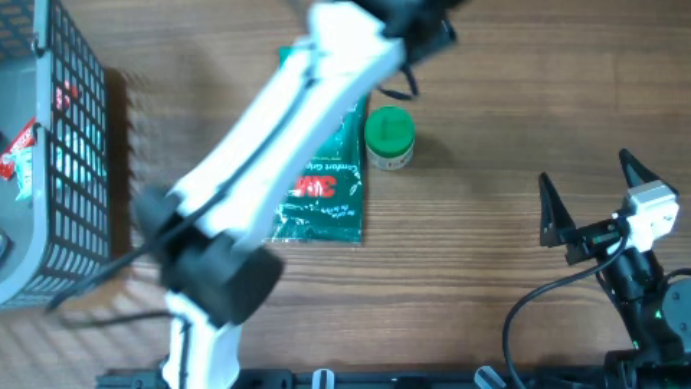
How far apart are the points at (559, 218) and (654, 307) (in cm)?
12.8
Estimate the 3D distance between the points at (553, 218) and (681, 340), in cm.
16.9
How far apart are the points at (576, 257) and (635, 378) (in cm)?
12.9
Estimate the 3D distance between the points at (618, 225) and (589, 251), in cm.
4.2
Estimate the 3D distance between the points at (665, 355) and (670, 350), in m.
0.012
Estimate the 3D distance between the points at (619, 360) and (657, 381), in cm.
4.4
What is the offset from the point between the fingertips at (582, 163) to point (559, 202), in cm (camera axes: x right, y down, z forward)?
-3.7, 4.1, -4.1
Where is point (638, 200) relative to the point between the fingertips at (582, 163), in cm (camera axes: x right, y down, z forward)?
6.5, 4.2, 0.3
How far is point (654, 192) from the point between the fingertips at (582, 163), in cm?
8.1
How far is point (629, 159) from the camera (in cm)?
73.0
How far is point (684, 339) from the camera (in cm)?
57.4
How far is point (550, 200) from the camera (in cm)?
70.4
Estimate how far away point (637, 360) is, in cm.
64.5
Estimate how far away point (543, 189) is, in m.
0.731
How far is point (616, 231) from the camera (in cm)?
67.6
